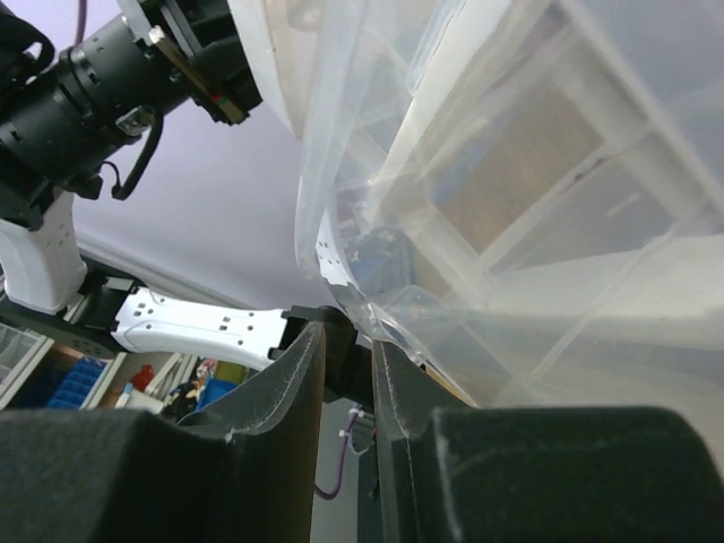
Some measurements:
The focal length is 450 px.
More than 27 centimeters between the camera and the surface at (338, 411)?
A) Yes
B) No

A

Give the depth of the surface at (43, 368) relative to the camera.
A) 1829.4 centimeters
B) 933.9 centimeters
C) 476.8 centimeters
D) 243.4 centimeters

D

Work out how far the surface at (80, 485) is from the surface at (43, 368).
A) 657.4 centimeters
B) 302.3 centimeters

B

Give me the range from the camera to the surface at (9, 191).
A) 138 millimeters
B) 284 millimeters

B

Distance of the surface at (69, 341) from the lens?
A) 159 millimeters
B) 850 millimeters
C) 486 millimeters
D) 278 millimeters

C

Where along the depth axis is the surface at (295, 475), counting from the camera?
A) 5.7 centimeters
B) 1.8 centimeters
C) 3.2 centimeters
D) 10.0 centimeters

D

